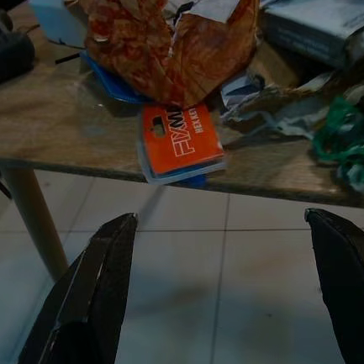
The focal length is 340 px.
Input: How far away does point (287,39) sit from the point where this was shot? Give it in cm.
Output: 20.7
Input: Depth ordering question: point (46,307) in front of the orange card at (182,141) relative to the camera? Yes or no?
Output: Yes
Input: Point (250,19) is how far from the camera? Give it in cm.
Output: 21.1
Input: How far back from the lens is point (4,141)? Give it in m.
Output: 0.303
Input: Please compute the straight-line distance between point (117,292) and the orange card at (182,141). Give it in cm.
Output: 14.7
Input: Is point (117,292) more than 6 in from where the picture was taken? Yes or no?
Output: No
